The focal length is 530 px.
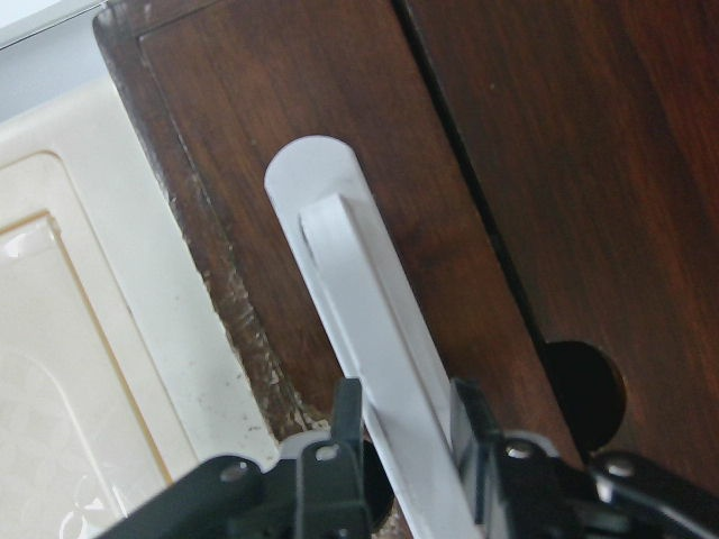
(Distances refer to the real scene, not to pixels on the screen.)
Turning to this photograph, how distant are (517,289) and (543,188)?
0.03m

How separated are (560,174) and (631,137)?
2.6 cm

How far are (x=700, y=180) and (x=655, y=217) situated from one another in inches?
0.73

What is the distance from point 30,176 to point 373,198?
111 mm

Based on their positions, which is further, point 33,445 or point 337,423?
point 33,445

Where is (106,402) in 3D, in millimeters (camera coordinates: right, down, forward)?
(-87, 45, 175)

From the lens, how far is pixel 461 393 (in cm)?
13.6

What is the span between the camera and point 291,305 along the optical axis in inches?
6.44

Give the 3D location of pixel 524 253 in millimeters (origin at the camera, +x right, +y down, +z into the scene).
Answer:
(49, -5, 166)

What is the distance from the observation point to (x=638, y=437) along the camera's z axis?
171mm

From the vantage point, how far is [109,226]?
0.557 feet

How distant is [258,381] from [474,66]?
11.9 cm

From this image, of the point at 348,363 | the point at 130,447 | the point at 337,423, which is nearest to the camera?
the point at 337,423

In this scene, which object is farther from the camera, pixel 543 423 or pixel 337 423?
pixel 543 423

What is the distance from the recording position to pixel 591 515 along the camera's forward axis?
0.319 ft

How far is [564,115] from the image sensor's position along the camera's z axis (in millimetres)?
165

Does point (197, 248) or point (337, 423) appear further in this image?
point (197, 248)

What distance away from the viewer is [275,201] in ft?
0.51

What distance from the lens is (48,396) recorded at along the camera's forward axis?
0.17 m

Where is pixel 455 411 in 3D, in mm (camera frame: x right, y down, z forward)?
(23, 38, 139)

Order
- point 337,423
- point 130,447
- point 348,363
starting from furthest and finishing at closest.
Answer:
point 130,447 → point 348,363 → point 337,423

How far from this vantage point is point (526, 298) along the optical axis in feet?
0.55

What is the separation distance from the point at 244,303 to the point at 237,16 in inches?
3.44
